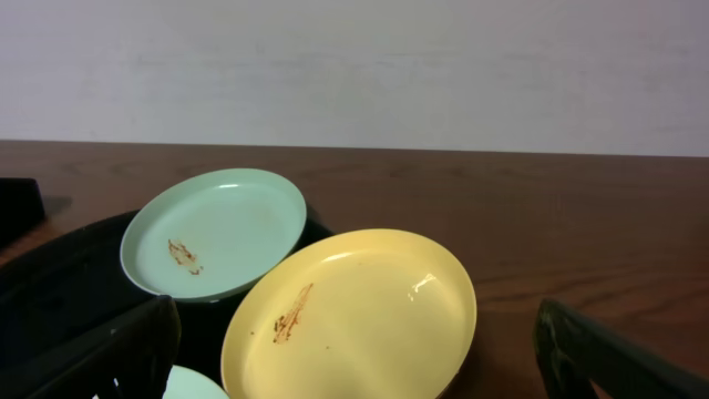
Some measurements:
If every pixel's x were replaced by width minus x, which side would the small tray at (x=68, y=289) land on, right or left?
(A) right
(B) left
A
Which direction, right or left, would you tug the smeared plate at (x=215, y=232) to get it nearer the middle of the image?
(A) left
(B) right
B
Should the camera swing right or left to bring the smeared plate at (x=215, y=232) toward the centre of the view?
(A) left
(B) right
A
